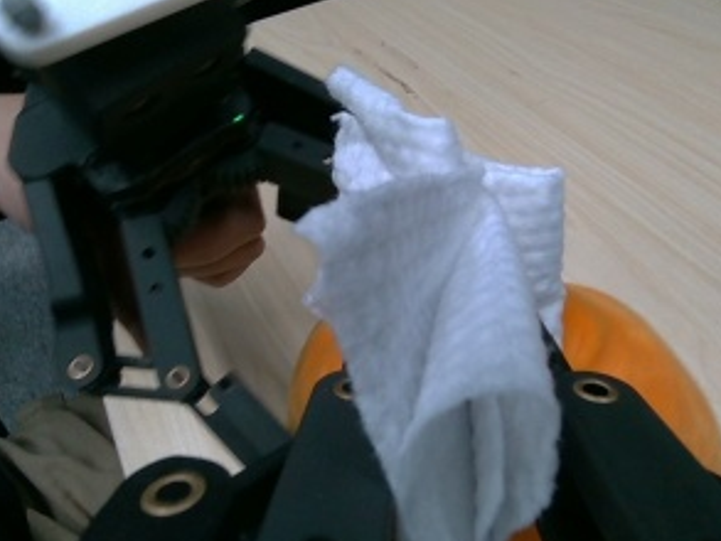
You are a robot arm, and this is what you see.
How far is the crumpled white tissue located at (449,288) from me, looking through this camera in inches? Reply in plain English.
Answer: 2.7 inches.
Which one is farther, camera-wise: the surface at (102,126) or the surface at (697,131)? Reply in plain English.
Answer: Probably the surface at (697,131).
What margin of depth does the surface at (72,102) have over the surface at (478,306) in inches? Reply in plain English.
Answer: Something like 2.8 inches.
